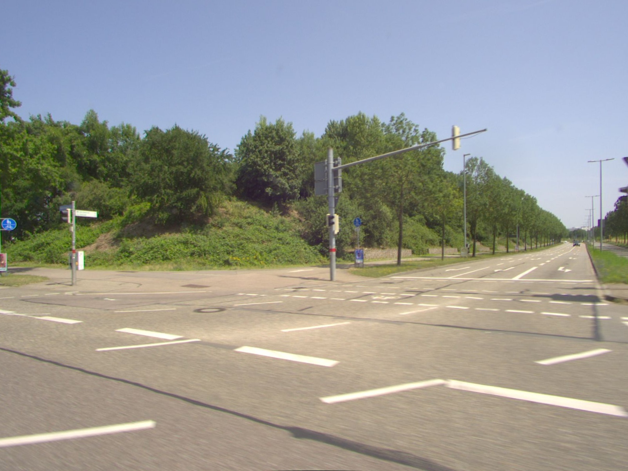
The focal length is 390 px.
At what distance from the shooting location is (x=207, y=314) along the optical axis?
28.5 feet

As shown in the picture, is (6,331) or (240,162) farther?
(240,162)

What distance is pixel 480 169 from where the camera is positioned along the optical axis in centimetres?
4308

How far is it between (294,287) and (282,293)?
2.36 m

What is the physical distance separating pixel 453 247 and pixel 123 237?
184 feet

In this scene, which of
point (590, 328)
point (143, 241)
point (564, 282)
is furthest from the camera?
point (143, 241)

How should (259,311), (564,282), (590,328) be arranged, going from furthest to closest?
(564,282) → (259,311) → (590,328)

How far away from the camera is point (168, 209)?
29.8 m

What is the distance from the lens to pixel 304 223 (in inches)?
1534

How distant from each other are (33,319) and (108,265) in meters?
19.5

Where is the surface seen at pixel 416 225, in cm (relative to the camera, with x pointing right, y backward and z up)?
(1628, -6115, 150)

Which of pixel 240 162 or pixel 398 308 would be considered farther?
pixel 240 162

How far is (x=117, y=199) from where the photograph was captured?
35011mm

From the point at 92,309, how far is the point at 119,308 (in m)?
0.68

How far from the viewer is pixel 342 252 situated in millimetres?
35132

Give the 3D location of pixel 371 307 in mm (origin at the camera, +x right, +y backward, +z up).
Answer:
(1455, -9647, -1745)

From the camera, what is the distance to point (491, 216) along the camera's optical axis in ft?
179

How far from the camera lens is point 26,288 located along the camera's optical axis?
600 inches

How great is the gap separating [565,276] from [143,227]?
2942 centimetres

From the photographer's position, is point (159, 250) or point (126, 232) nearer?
point (159, 250)

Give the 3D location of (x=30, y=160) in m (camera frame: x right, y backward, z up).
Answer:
(-15.74, -21.52, 4.02)

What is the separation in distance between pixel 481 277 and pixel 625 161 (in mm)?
8067

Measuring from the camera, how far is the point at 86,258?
89.5 ft
